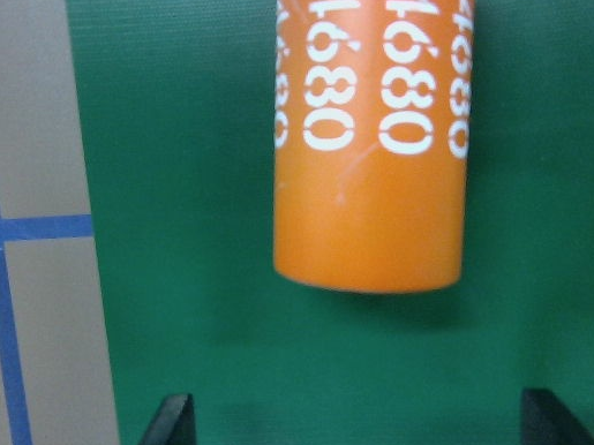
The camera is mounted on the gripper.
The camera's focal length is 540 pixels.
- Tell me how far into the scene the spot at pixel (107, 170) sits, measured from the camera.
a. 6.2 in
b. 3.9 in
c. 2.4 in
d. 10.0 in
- a
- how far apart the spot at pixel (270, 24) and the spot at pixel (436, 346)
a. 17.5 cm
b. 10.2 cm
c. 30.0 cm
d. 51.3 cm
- b
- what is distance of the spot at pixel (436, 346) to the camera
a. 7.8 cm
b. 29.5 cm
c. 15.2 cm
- c
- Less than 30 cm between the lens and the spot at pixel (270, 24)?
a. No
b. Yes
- b
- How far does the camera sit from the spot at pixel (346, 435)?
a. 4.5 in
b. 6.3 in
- b
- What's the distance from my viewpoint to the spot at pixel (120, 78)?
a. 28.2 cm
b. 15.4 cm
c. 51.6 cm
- b
